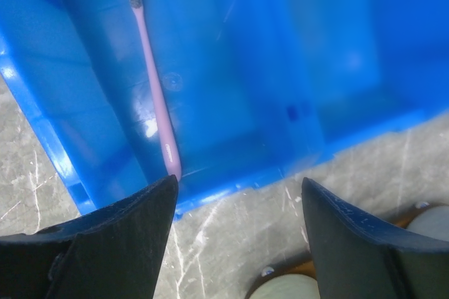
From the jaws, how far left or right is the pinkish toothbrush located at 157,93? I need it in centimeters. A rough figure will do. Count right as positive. -8
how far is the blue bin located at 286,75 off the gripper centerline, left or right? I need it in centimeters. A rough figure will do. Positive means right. 3
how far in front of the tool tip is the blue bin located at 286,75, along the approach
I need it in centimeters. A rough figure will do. 6
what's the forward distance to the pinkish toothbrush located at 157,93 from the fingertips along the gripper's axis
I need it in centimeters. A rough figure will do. 12
